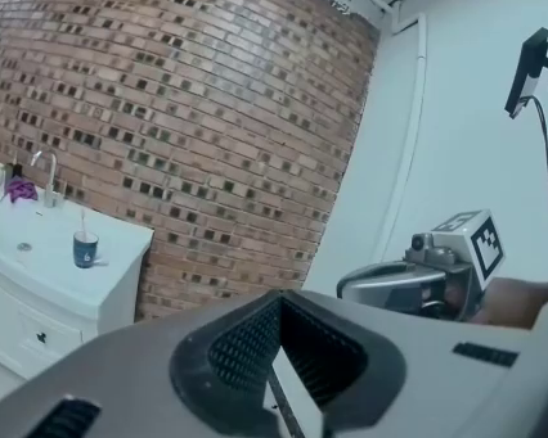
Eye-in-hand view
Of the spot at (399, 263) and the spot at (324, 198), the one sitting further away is the spot at (324, 198).
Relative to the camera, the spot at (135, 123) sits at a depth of 67.0 cm.
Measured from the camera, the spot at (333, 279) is 94.6 cm away.
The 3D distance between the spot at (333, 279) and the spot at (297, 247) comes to 25.3 cm.
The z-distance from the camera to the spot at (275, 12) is 68.5 cm.
